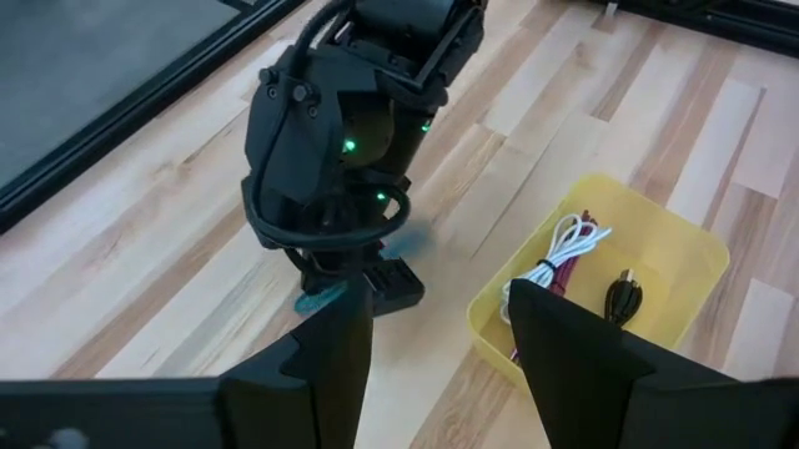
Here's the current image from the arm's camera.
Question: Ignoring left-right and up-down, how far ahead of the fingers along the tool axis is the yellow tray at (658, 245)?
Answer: about 233 mm

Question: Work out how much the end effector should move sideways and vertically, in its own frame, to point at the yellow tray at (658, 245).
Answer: right 215 mm; down 80 mm

